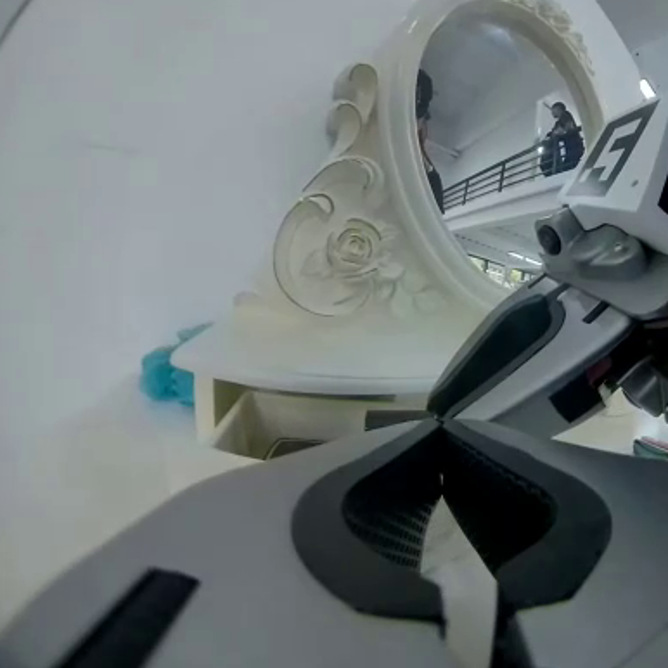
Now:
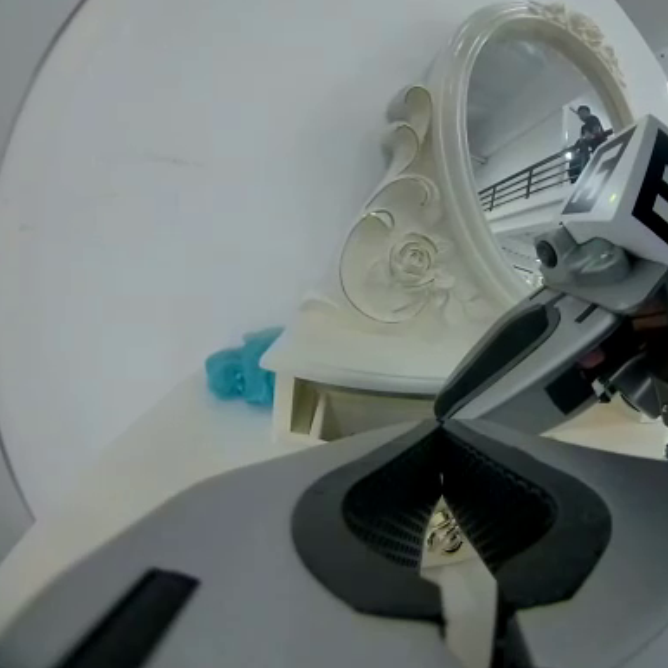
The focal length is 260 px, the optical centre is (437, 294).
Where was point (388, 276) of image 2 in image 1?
[326, 265]
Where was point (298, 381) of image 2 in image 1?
[217, 382]
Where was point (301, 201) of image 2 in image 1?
[238, 187]
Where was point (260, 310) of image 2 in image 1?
[195, 305]
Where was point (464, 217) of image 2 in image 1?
[411, 201]
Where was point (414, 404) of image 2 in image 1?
[354, 405]
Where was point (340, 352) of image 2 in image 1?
[262, 348]
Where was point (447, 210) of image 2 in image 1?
[392, 194]
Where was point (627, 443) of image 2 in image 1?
[600, 438]
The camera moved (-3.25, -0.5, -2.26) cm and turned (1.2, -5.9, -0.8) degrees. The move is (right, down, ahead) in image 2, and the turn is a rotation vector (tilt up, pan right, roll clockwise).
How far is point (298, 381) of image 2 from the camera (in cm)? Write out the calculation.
Match in image 1: (217, 382)
Lens distortion: too large to triangulate
Depth by eye ≈ 19.0 cm
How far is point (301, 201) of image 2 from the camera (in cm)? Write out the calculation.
Match in image 1: (238, 187)
Lens distortion: too large to triangulate
Depth by eye ≈ 29.6 cm
